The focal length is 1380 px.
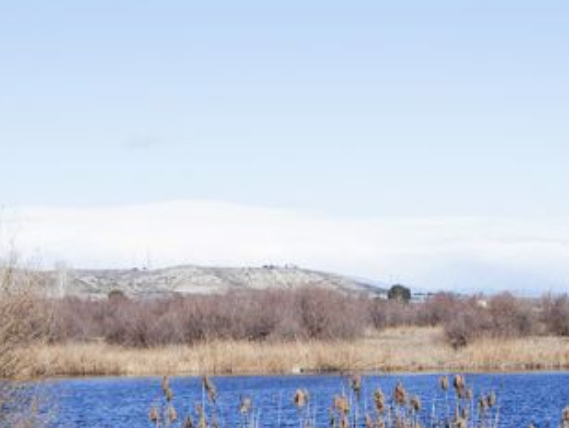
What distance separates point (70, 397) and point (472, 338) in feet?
58.4

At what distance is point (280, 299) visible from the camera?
183 feet

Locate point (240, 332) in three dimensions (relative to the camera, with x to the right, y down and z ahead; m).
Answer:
(-1.66, 4.52, 52.46)

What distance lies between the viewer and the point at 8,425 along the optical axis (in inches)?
616

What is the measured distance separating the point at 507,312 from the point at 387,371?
1496 centimetres

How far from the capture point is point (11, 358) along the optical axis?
1603 centimetres

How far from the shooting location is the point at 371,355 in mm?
44557

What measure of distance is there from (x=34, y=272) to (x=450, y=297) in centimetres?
4667

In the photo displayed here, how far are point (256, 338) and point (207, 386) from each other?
42.2 m

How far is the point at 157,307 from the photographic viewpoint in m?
57.2

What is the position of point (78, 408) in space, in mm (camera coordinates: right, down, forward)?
(-5145, 4872, 34736)

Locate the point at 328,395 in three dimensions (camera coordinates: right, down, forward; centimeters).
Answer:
(101, 414, 3135)

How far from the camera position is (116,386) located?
43.3 meters

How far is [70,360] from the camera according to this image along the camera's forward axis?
145 ft

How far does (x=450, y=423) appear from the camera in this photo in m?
9.81

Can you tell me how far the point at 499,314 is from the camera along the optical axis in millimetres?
55767
